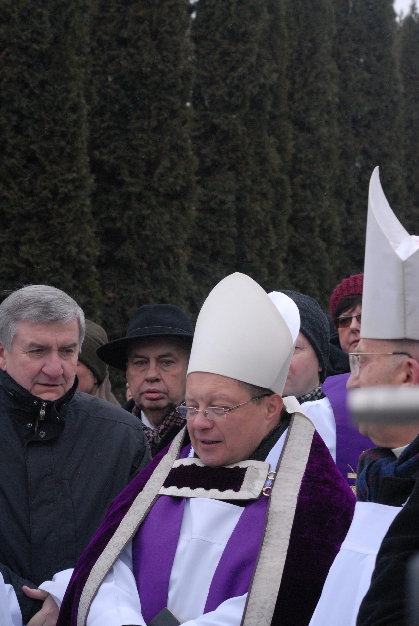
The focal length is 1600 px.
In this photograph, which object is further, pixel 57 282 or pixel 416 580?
pixel 57 282

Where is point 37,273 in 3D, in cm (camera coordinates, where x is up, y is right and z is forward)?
(37, -163, 1523)

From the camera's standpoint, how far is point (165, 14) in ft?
59.1

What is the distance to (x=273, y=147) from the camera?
22.3 metres

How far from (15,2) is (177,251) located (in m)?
4.32

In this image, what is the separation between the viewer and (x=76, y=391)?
7.47 m

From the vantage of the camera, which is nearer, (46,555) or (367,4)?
(46,555)

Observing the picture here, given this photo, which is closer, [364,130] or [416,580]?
[416,580]

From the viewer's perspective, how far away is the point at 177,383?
8602 millimetres

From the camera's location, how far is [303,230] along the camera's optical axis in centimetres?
2489

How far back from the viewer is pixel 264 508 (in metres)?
5.34

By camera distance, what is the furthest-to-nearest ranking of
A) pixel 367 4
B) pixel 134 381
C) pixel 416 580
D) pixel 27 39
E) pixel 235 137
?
pixel 367 4 > pixel 235 137 > pixel 27 39 > pixel 134 381 > pixel 416 580

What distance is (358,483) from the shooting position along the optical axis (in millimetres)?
4184

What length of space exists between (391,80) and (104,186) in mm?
11734

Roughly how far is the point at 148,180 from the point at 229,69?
3552 mm

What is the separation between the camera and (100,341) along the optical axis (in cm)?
964

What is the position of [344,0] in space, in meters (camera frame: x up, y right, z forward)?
(5.46, 2.36, 27.97)

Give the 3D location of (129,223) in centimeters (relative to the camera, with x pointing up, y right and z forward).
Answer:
(100, -89, 1780)

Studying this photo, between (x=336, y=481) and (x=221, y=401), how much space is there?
490mm

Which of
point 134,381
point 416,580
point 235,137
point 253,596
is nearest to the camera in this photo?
point 416,580

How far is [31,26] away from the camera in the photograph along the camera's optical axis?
49.1ft

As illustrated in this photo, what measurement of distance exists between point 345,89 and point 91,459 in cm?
2153

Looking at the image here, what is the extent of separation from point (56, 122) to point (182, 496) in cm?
1011
